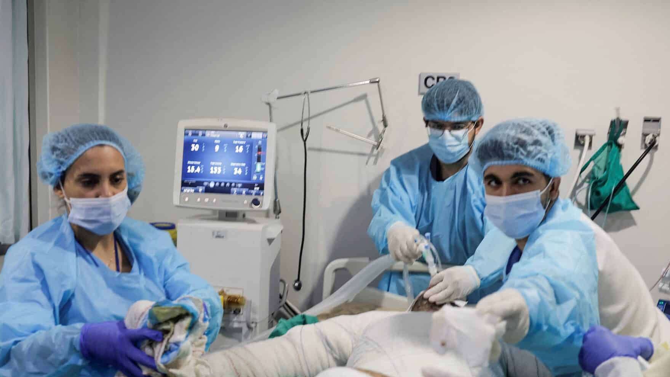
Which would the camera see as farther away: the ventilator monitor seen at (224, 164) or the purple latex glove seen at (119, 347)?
It's the ventilator monitor.
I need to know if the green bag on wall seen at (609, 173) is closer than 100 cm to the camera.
no
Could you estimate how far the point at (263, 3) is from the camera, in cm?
Maybe 293 cm.
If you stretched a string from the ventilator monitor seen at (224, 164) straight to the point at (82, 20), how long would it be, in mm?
That's roughly 1097 mm.
